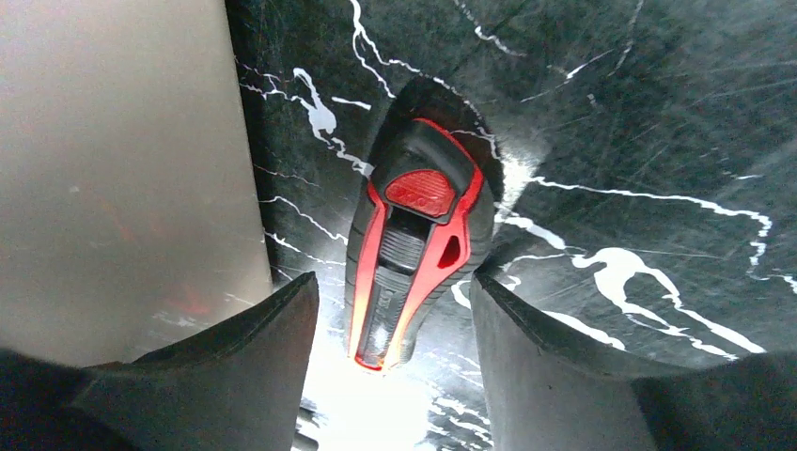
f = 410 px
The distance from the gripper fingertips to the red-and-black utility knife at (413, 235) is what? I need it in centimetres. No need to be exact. 4
